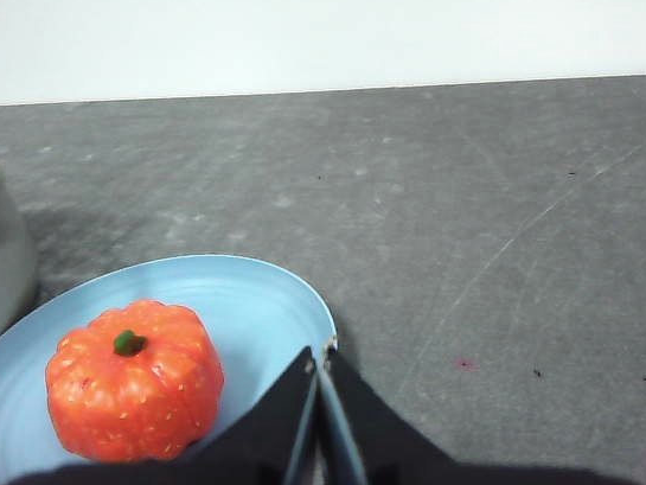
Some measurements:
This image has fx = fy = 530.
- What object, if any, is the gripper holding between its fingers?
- Nothing visible
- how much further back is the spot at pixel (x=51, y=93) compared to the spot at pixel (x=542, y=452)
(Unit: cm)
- ~62.3 centimeters
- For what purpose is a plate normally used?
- Serving or holding food
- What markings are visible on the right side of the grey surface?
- The grey surface bears a long, pale scratch-like line and a few small specks, one of which is pinkish-red.
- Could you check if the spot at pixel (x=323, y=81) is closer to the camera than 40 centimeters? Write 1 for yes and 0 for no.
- 0
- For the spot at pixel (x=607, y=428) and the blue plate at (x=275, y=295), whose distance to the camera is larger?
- the blue plate at (x=275, y=295)
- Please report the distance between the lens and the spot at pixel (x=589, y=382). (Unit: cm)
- ~27.0 centimeters
